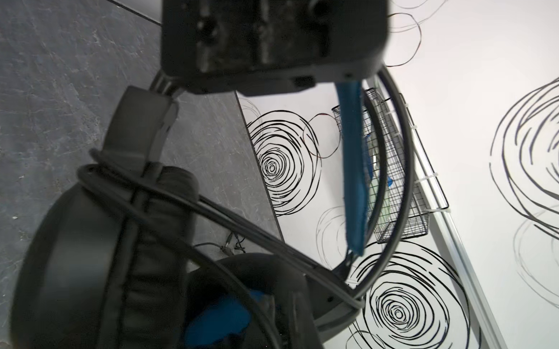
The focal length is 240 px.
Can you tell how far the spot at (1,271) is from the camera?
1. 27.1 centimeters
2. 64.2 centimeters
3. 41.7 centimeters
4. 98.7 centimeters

1.

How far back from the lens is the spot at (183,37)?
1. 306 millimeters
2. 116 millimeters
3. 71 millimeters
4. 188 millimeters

3.

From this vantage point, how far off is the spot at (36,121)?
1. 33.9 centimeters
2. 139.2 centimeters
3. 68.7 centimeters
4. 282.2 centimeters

1.

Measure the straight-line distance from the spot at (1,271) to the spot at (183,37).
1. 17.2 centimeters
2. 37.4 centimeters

2.

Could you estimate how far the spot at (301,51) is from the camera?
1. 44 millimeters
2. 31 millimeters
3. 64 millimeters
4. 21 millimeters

3.

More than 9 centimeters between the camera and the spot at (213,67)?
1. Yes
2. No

2.

